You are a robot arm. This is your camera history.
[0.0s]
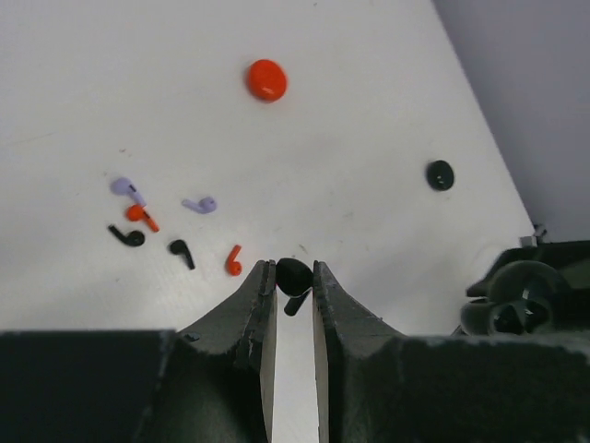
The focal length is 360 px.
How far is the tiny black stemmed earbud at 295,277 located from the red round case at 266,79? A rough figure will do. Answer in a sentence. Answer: The distance of the tiny black stemmed earbud at 295,277 from the red round case at 266,79 is about 33 centimeters.
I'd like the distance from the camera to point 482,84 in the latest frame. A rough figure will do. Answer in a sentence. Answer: The distance from the camera to point 482,84 in the latest frame is 69 centimeters.
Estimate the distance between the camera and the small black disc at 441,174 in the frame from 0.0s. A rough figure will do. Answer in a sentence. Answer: The camera is separated from the small black disc at 441,174 in the frame from 0.0s by 55 centimeters.
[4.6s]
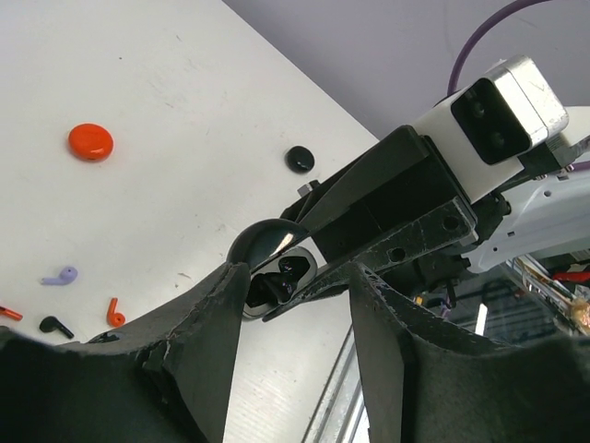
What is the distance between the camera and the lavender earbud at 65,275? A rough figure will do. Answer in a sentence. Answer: Measured from the camera, the lavender earbud at 65,275 is 38 centimeters away.
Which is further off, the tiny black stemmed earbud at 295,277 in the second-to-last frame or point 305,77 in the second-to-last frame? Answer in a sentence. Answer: Between the tiny black stemmed earbud at 295,277 in the second-to-last frame and point 305,77 in the second-to-last frame, the greater distance from the camera belongs to point 305,77 in the second-to-last frame.
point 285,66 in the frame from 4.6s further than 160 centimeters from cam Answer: No.
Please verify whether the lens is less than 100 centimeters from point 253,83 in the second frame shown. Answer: Yes.
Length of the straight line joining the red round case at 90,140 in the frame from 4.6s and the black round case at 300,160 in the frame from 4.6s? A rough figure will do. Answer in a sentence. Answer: The actual distance between the red round case at 90,140 in the frame from 4.6s and the black round case at 300,160 in the frame from 4.6s is close to 30 centimeters.
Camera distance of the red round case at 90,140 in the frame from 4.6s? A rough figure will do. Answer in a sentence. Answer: Measured from the camera, the red round case at 90,140 in the frame from 4.6s is 44 centimeters away.
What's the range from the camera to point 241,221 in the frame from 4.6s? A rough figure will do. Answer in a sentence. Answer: Point 241,221 in the frame from 4.6s has a depth from the camera of 52 centimeters.
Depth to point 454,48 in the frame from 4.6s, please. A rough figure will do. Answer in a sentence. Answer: The z-distance from the camera to point 454,48 in the frame from 4.6s is 62 centimeters.
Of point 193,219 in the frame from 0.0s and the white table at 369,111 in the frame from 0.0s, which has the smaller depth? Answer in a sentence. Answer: Of the white table at 369,111 in the frame from 0.0s and point 193,219 in the frame from 0.0s, the one nearer the lens is point 193,219 in the frame from 0.0s.
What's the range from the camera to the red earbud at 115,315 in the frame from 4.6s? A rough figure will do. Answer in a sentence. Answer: The depth of the red earbud at 115,315 in the frame from 4.6s is 39 centimeters.
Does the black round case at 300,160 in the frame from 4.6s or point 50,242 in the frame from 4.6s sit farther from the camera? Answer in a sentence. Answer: Of the black round case at 300,160 in the frame from 4.6s and point 50,242 in the frame from 4.6s, the camera is farther from the black round case at 300,160 in the frame from 4.6s.
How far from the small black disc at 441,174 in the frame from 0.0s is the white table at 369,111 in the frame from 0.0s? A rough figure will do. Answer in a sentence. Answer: The vector from the white table at 369,111 in the frame from 0.0s to the small black disc at 441,174 in the frame from 0.0s has a length of 15 centimeters.
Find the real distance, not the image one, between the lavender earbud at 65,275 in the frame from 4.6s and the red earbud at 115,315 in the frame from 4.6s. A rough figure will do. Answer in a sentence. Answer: A string stretched from the lavender earbud at 65,275 in the frame from 4.6s to the red earbud at 115,315 in the frame from 4.6s would measure 7 centimeters.
